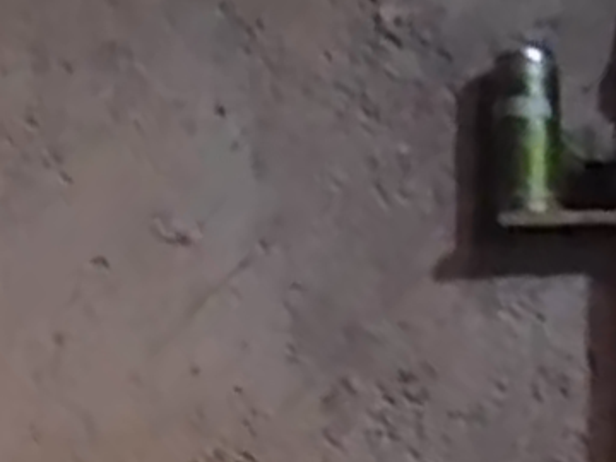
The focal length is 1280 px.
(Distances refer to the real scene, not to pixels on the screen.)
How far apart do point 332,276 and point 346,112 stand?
16.7 cm

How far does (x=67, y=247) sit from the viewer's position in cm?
132.1

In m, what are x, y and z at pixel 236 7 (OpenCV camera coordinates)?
(-0.071, -0.223, 1.280)

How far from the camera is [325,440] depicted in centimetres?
131.7

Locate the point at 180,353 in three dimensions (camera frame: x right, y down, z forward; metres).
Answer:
(-0.131, 0.126, 1.315)

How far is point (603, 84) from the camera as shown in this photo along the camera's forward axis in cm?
121.5

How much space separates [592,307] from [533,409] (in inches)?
4.80

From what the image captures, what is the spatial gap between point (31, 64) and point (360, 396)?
1.567ft

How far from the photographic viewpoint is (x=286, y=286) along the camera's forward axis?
1.311 metres

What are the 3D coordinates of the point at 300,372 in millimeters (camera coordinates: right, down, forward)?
(-8, 145, 1318)

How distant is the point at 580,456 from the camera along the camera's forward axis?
1.323 meters

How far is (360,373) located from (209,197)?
0.236m

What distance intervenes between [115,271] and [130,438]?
0.580 ft

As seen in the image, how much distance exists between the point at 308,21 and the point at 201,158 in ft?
0.573

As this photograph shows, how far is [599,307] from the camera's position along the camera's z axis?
1.266m

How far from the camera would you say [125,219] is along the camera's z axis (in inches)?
51.77

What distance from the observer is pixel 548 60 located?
3.979 ft

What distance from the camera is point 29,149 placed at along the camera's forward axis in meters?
1.316
